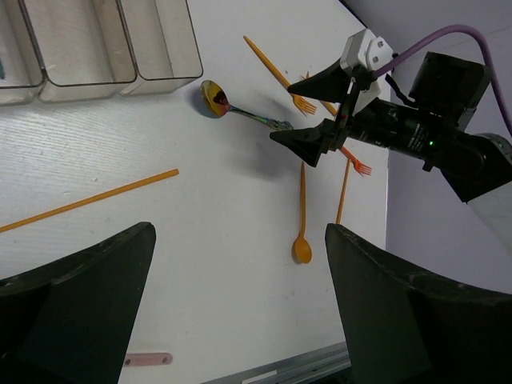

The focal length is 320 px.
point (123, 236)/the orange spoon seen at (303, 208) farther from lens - the orange spoon seen at (303, 208)
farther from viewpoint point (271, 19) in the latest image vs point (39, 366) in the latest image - point (271, 19) in the latest image
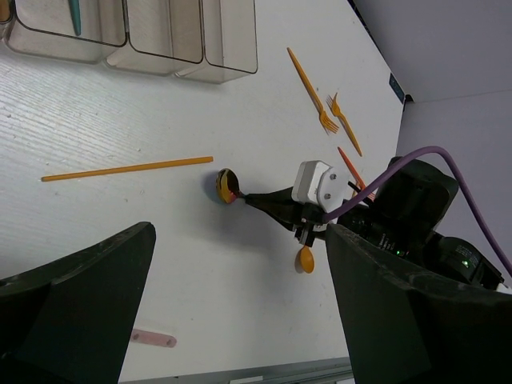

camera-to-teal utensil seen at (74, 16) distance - 11.3 in
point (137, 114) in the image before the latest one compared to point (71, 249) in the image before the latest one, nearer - point (71, 249) in the image before the latest one
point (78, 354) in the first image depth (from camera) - 3.4 in
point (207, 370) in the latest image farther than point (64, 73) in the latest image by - 5.3 in
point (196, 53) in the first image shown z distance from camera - 13.7 in
